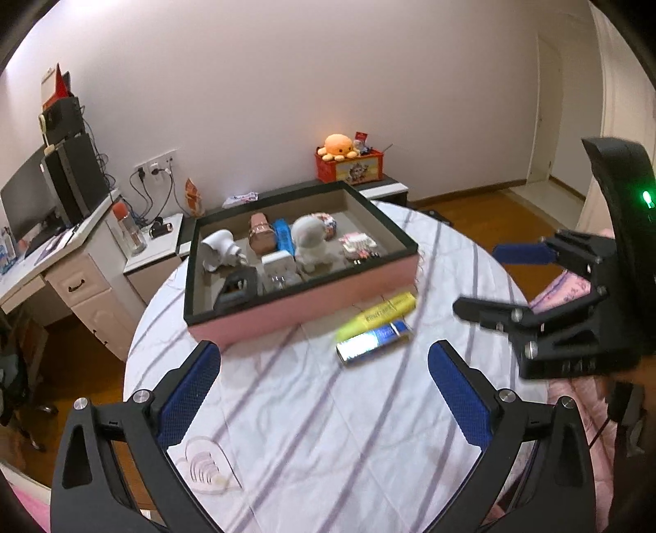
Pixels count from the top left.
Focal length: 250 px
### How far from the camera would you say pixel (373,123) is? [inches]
52.2

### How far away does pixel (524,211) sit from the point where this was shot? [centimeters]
177.9

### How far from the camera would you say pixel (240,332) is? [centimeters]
26.7

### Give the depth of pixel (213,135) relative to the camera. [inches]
41.9

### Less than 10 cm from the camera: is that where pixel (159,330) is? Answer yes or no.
No

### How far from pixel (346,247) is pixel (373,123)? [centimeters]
133.1

